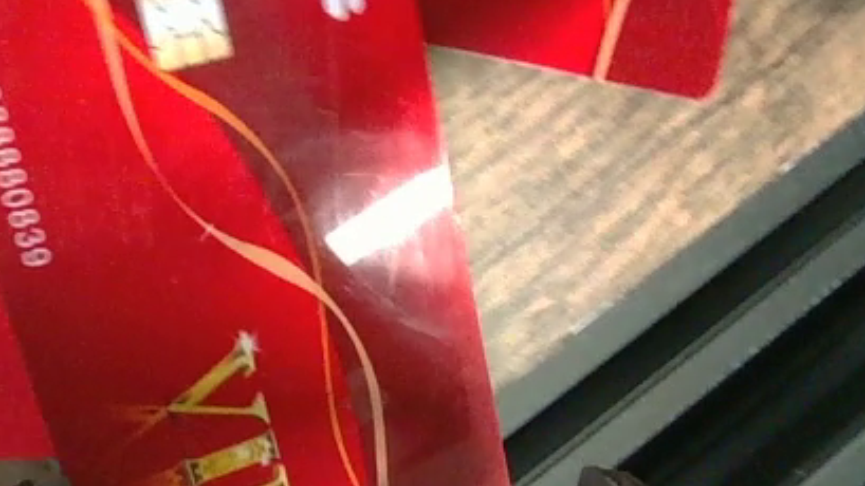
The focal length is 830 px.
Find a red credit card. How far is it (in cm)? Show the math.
Location: (182, 89)
Edge pixels: (10, 316), (452, 194)
Size in the image = sqrt((452 - 10)**2 + (316 - 194)**2) = 459 px
True size ~ 5.4 cm
Depth = focal length * true size / size in the image = 830 * 5.4 / 459 = 9.8 cm
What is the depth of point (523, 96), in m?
0.107
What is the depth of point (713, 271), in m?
0.138
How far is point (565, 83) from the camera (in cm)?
10.8
